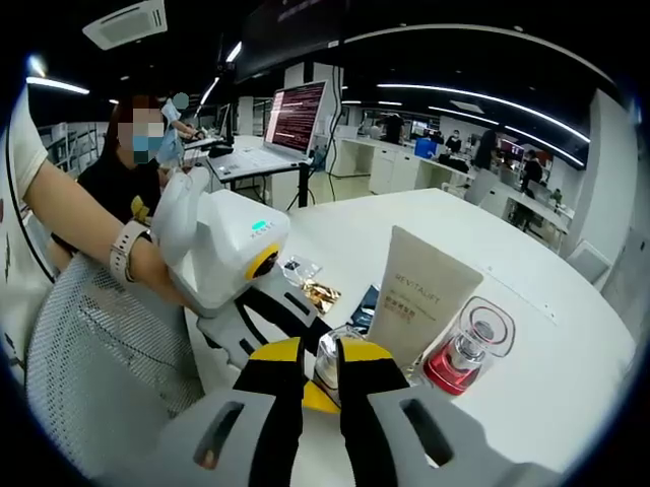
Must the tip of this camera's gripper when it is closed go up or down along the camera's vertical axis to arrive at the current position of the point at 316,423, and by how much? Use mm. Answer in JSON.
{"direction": "down", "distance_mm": 126}

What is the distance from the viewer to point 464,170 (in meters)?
1.933

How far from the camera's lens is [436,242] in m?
0.493

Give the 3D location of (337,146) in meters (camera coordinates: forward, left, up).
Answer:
(3.340, -0.264, 1.636)

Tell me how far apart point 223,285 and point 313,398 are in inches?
4.15

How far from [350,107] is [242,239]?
550.4 cm

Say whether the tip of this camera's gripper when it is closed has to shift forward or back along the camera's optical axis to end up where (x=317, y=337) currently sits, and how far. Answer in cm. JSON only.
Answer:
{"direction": "forward", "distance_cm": 4.0}

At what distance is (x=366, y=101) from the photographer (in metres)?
4.350

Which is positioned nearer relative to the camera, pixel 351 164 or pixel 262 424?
pixel 262 424

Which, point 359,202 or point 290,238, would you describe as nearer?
point 290,238

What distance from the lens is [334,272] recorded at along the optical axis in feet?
1.230

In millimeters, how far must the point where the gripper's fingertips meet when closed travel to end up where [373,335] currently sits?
38

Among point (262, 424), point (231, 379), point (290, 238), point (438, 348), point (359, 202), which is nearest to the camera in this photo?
point (262, 424)

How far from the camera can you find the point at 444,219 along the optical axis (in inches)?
25.02

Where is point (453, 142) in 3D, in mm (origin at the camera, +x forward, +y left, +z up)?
(3893, -3048, 2357)

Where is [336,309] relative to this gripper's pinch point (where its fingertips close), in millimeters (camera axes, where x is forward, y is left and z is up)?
(174, -10, -40)

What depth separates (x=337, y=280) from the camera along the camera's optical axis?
0.357 metres

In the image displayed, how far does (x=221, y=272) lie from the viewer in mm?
99

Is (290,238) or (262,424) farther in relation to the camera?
(290,238)

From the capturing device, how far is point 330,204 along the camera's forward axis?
64.6cm

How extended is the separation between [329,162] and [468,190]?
2.547 meters

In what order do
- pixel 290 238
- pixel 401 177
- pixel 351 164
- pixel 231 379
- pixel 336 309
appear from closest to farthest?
pixel 231 379
pixel 336 309
pixel 290 238
pixel 401 177
pixel 351 164

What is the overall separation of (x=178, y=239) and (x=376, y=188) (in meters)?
3.031

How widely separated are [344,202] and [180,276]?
2.005 feet

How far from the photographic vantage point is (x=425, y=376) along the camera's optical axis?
0.107 metres

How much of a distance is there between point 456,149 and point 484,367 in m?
5.389

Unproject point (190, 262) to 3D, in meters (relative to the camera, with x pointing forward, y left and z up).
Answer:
(0.102, 0.072, -0.010)
